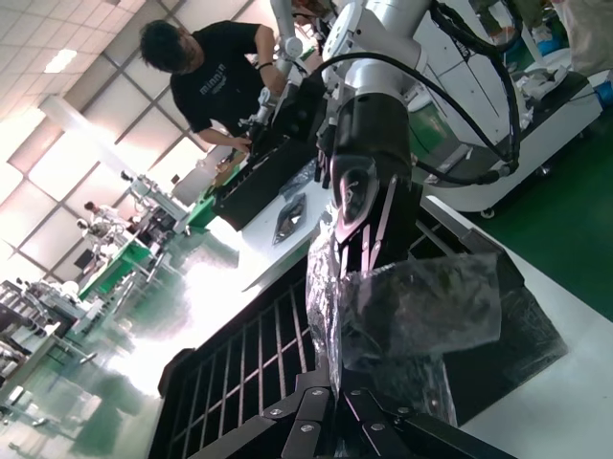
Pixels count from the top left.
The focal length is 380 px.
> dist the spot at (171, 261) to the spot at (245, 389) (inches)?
223.1 inches
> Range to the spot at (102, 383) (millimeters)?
3920 millimeters
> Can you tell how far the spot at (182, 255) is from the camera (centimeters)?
559.4 centimeters
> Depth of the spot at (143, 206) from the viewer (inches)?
260.1 inches
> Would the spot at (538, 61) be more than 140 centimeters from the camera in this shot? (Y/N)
Y
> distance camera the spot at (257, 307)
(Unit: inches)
26.9 inches
